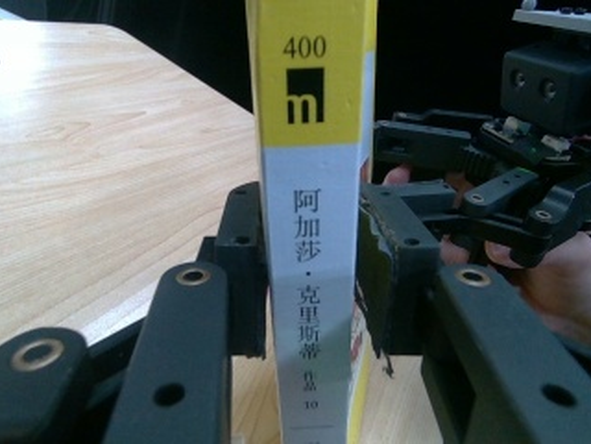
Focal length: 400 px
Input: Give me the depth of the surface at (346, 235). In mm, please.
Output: 79 mm
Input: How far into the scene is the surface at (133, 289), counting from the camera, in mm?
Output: 250 mm
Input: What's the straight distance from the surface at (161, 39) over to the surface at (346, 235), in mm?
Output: 1634 mm
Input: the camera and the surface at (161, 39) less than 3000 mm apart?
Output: Yes
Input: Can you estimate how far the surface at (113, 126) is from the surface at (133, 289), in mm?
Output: 201 mm
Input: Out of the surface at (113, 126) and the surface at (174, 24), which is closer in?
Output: The surface at (113, 126)
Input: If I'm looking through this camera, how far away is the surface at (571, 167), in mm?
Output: 169 mm
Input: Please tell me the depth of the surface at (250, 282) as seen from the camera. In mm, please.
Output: 83 mm
